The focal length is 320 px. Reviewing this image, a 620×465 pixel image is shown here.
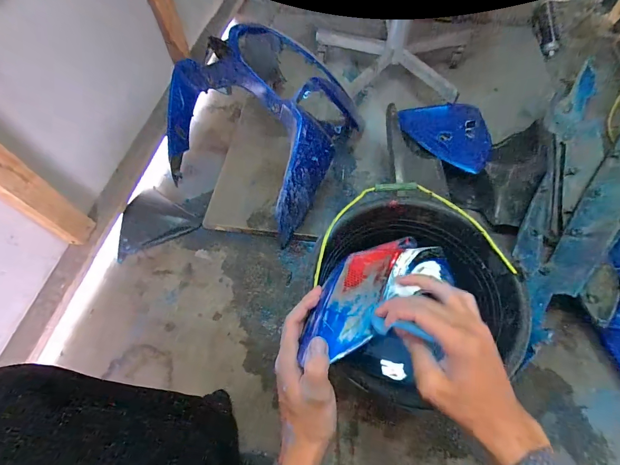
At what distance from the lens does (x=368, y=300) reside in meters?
0.363

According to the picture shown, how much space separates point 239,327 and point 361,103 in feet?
2.579

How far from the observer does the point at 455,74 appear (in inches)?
44.54

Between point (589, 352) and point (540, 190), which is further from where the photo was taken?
point (540, 190)

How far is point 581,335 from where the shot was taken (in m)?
0.672

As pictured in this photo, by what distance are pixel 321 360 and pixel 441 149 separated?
758 mm

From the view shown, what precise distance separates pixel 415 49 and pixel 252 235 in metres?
0.803

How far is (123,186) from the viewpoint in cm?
80.3

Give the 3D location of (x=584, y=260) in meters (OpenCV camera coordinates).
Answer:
(0.570, 0.058, 0.667)

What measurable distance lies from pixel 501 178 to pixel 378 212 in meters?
0.428

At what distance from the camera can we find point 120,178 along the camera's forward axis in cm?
81.0

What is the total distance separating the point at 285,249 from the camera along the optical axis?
79.0 cm

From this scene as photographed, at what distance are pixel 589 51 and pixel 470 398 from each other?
1.522 meters

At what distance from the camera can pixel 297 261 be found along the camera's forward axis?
791 mm

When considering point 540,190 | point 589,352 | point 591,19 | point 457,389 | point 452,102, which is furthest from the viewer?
point 591,19

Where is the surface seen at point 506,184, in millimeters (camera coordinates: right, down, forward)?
(478, -116, 780)

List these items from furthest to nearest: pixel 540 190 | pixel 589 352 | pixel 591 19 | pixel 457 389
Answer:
pixel 591 19
pixel 540 190
pixel 589 352
pixel 457 389

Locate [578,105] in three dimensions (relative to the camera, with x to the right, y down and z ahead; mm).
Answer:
(828, -391, 991)

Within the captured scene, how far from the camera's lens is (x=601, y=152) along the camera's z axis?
2.802ft

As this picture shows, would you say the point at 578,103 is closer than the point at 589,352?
No

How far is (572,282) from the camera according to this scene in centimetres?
64.5

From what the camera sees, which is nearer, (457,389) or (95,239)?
(457,389)

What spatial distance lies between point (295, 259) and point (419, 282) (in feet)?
1.546
